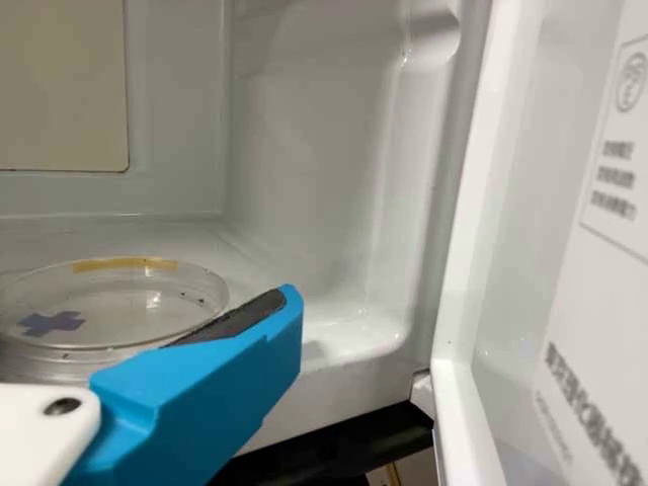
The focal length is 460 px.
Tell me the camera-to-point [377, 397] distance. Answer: 21.7 centimeters
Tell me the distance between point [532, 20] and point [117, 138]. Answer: 31.5 centimeters
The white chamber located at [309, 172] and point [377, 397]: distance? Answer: 13.9 centimeters
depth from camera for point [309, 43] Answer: 27.2 centimeters
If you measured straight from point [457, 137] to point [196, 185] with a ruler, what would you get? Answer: 27.2 centimeters
